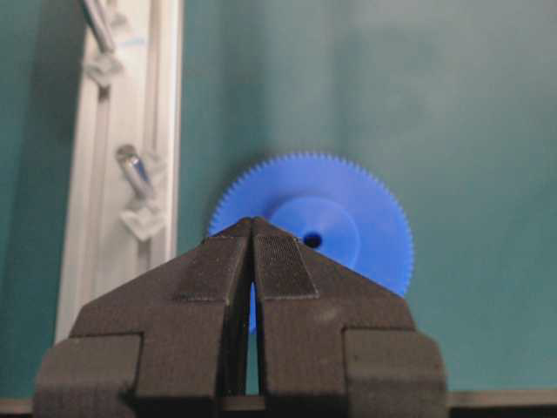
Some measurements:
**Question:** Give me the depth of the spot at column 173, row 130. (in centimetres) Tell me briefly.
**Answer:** Close to 37.2 centimeters.

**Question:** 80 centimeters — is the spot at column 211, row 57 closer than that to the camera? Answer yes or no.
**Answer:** yes

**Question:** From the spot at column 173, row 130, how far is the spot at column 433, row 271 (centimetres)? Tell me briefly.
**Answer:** Close to 19.6 centimeters.

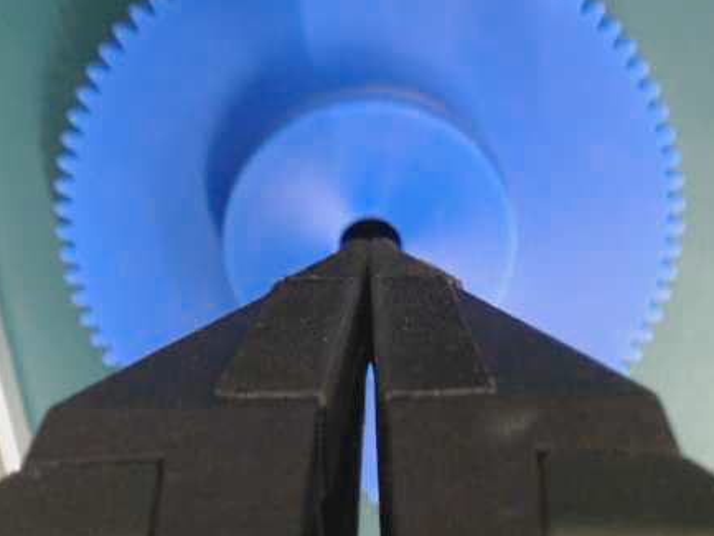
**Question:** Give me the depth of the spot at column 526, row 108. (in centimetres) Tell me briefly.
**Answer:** Close to 21.2 centimeters.

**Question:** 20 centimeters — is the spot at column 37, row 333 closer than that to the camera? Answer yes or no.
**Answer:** no

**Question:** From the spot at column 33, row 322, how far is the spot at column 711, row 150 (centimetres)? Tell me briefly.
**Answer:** Close to 15.8 centimeters.

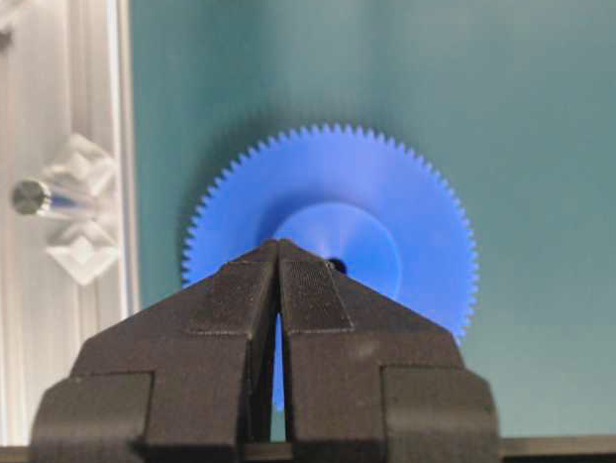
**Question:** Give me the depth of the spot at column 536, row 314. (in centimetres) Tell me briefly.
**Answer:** Close to 29.7 centimeters.

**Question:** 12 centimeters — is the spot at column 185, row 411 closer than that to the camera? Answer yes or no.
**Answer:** yes

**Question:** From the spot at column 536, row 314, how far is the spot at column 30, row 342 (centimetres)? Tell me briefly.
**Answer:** Close to 22.5 centimeters.

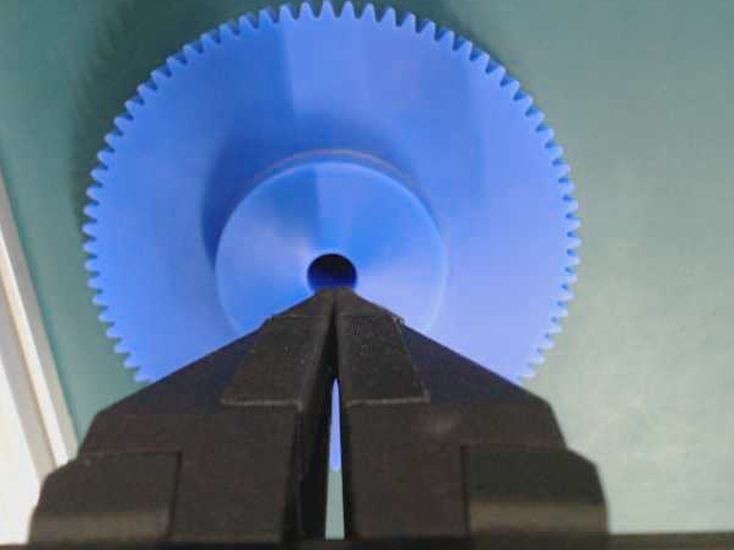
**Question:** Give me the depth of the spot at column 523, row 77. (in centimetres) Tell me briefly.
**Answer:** Close to 20.5 centimeters.

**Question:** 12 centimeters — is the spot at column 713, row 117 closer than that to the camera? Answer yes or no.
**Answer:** no

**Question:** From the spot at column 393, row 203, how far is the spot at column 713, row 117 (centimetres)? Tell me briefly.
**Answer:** Close to 9.2 centimeters.

